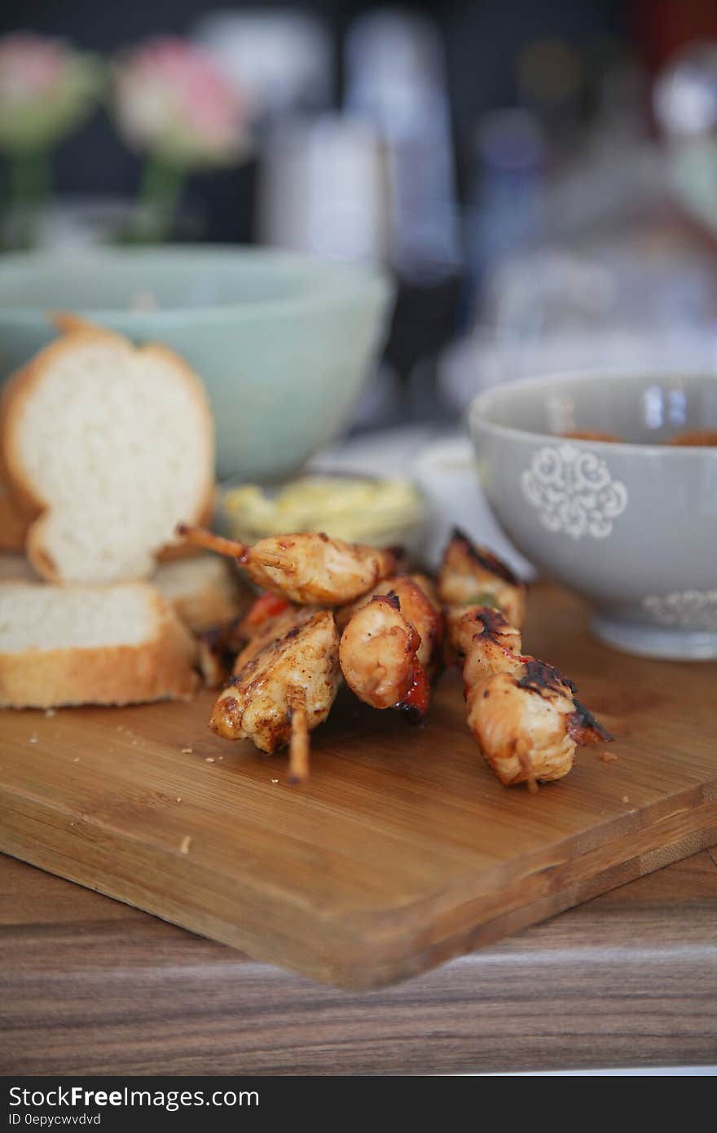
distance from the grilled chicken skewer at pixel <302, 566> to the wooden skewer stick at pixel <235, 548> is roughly 2.5 centimetres
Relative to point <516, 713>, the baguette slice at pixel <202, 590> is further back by 17.2 centimetres.
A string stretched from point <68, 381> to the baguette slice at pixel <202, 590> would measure 10.8 centimetres.
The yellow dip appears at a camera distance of 85.0 centimetres.
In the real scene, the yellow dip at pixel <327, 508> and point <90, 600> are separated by 11.5 centimetres, point to point.
